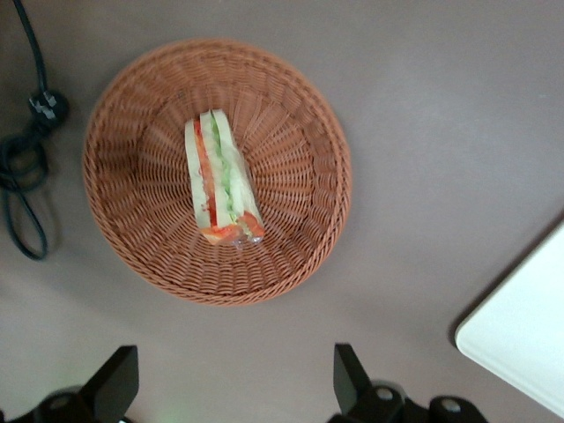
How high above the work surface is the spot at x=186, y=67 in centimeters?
Its height is 4.1 cm.
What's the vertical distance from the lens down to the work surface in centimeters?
The camera is at 41.4 cm.
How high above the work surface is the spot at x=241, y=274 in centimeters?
It's 3.1 cm up.
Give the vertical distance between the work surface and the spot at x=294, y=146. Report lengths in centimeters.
It's 1.5 cm up.
